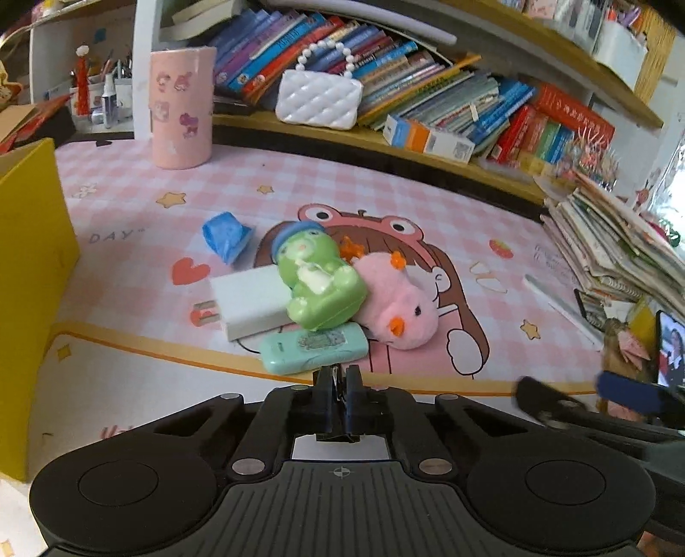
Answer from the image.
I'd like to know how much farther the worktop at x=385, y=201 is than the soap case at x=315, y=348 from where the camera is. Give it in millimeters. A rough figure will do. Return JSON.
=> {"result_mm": 201}
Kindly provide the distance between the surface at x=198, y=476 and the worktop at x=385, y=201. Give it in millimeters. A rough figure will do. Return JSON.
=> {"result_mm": 385}
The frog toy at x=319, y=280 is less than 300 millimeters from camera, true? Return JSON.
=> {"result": true}
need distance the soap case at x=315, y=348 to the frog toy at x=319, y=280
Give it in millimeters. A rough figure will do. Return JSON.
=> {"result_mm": 43}
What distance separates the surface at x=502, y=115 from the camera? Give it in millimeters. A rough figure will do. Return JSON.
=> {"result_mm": 452}
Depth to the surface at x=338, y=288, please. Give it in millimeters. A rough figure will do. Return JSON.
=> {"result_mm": 180}
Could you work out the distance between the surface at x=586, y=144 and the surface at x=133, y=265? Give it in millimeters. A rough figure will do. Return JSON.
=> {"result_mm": 706}
